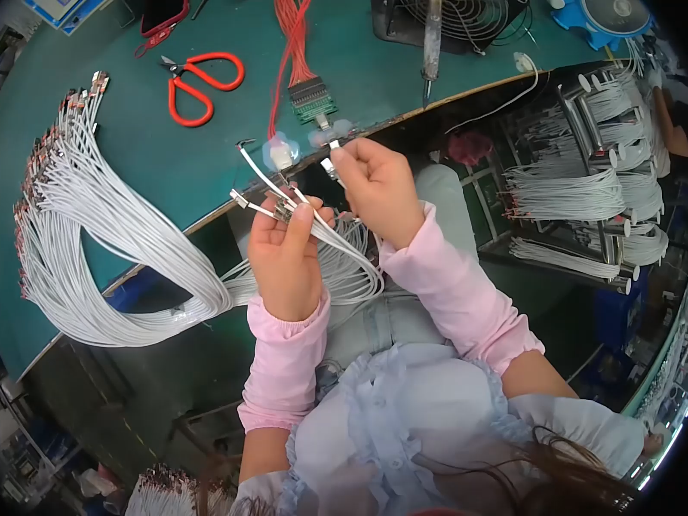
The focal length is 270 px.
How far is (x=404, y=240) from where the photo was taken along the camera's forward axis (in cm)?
22.8

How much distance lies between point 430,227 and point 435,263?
3.1 centimetres

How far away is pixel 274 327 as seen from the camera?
0.226 metres

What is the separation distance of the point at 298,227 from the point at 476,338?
22.7cm

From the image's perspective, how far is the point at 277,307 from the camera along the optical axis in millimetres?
223

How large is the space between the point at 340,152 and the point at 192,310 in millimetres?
313

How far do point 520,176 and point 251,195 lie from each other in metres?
0.901

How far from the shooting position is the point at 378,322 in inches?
13.98

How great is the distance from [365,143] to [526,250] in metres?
0.796

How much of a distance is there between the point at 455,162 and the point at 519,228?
46.3 cm

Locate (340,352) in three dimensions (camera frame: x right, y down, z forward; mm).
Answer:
(-3, 134, 357)

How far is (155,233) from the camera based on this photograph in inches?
8.61

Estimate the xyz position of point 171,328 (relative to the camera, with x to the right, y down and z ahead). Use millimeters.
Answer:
(-261, 113, 332)

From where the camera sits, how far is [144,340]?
307 mm

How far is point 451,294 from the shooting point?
0.815 feet

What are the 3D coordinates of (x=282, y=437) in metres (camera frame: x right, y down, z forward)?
(-0.065, 0.208, 0.247)

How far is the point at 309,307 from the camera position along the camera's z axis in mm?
242

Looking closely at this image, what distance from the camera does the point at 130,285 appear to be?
0.780 meters
